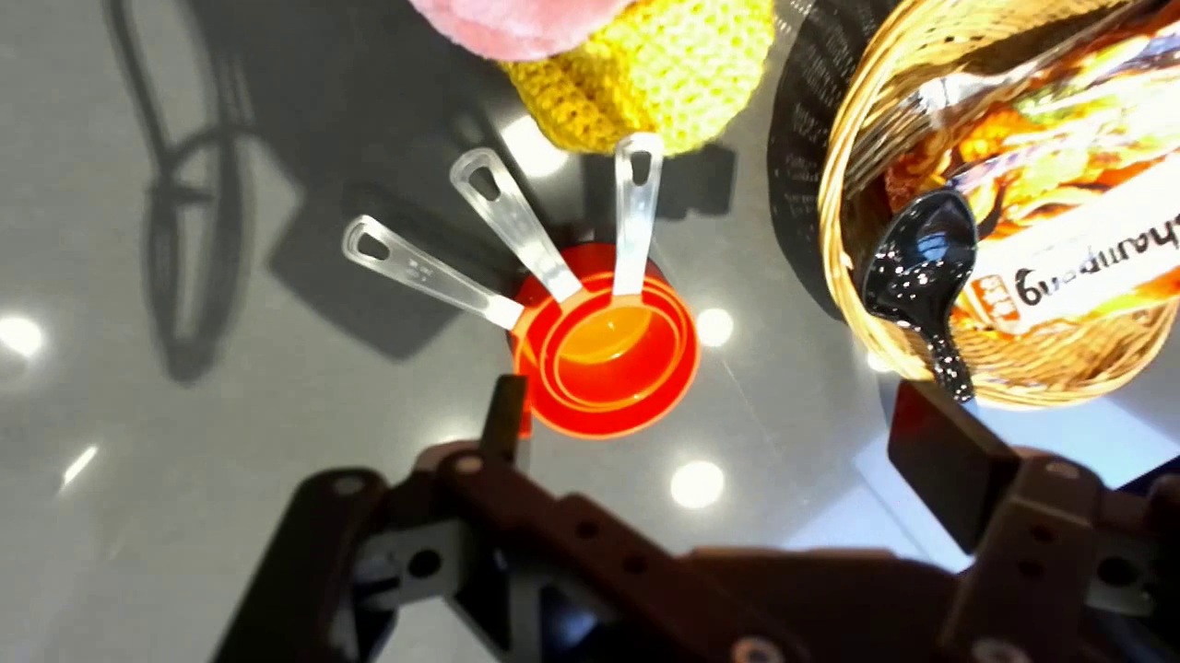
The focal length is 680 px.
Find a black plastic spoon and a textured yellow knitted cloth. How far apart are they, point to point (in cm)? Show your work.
Black plastic spoon: at (923, 259), depth: about 30.0 cm
Textured yellow knitted cloth: at (665, 75), depth: about 24.9 cm
Difference across the image: about 13.5 cm
Depth difference = 30.0 - 24.9 = 5.1 cm
Total distance = sqrt(difference across the image^2 + depth difference^2) = sqrt(13.5^2 + 5.1^2) = 14.4 cm
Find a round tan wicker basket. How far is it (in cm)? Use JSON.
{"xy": [833, 212], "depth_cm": 27.7}
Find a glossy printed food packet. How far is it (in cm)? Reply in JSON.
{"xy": [1079, 267], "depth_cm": 31.7}
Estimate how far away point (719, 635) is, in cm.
7.1
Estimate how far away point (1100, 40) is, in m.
0.273
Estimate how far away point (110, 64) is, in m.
0.277
